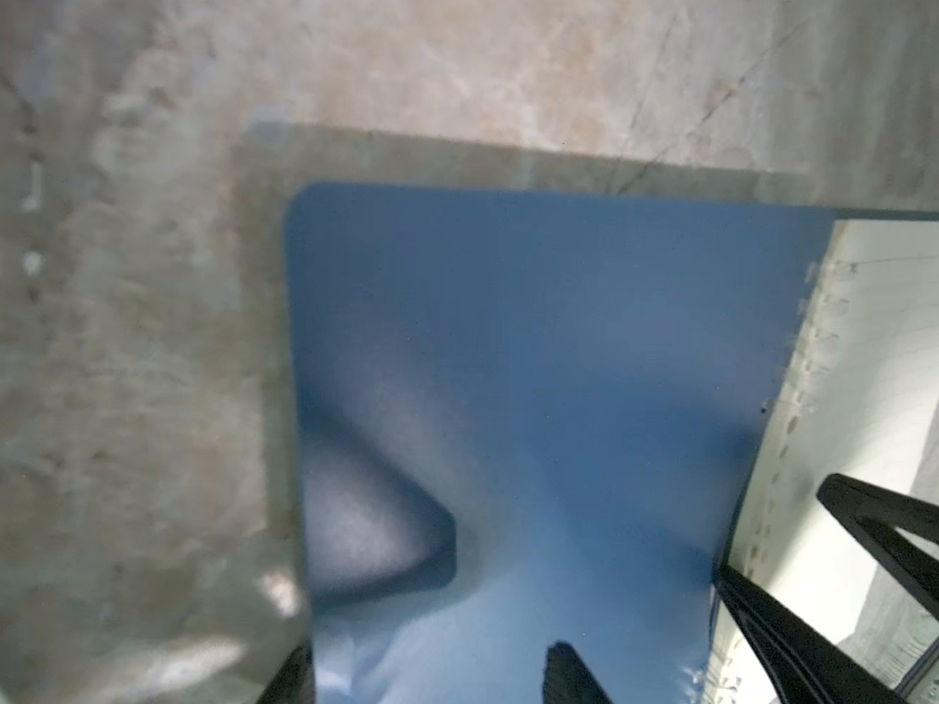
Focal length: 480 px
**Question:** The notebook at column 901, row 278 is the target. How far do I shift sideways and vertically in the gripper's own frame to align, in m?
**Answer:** right by 0.168 m / up by 0.045 m

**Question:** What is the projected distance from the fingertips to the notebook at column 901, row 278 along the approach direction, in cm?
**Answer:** 10.7 cm

